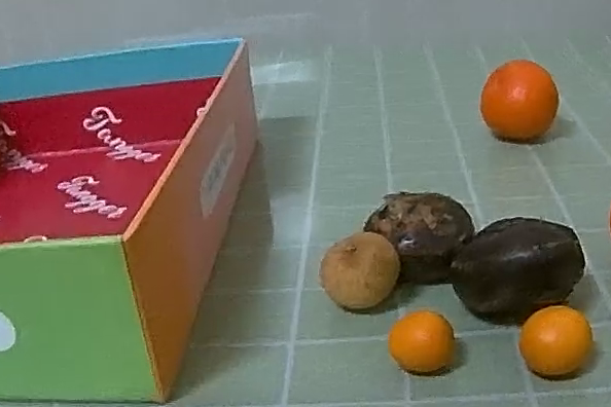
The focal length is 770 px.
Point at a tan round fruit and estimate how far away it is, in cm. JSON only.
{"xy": [361, 268], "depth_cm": 25.0}
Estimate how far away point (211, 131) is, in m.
0.30
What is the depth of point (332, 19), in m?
0.61
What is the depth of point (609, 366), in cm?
21.4
